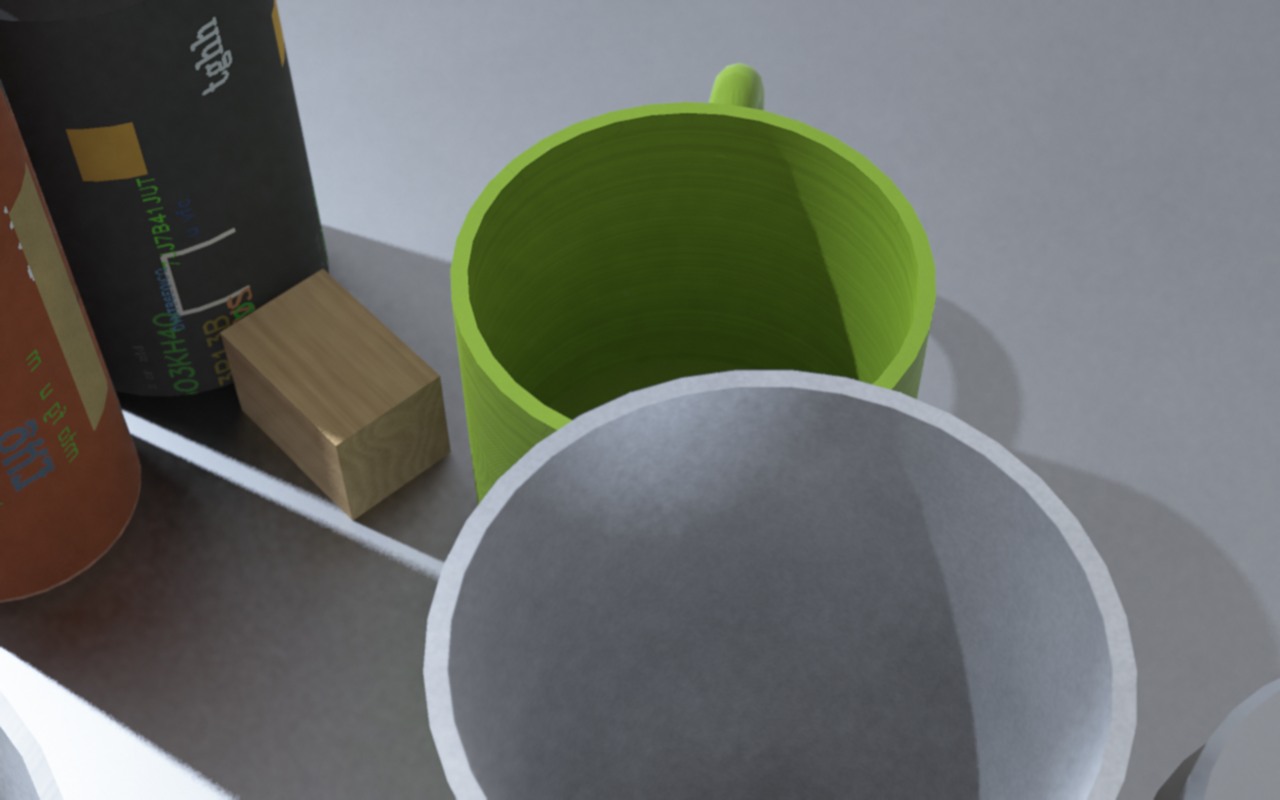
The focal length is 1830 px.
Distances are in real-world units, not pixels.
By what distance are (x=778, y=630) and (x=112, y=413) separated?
5.80 inches

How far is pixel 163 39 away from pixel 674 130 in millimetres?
95

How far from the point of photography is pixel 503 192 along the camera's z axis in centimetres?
33.4

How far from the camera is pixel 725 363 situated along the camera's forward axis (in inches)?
15.83

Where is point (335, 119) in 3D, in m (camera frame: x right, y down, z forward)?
(-0.076, -0.070, 0.457)

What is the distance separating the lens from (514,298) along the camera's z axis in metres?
0.358

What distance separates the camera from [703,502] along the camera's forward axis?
0.894 ft

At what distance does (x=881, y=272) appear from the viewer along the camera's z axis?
34.5 cm

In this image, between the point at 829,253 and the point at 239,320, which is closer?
the point at 829,253

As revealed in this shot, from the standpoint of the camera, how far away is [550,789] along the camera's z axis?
0.288m

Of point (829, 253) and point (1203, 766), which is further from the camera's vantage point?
point (829, 253)

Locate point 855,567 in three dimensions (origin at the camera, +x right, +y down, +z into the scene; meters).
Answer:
(0.033, 0.026, 0.279)

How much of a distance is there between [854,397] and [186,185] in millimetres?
156

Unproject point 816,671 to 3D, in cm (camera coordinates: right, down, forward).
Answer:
(2.9, 4.5, 30.0)

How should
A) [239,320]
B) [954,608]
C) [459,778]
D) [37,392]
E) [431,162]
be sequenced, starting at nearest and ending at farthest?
1. [459,778]
2. [954,608]
3. [37,392]
4. [239,320]
5. [431,162]

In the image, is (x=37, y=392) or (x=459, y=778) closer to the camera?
(x=459, y=778)

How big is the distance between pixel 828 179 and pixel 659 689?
0.105 metres

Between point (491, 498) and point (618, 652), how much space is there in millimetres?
54

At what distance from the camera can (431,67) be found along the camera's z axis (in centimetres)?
46.8

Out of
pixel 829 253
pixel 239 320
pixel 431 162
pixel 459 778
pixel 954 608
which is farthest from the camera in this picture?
pixel 431 162

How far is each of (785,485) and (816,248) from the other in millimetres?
101

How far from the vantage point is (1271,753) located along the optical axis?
0.224 meters

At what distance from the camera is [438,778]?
13.58 inches
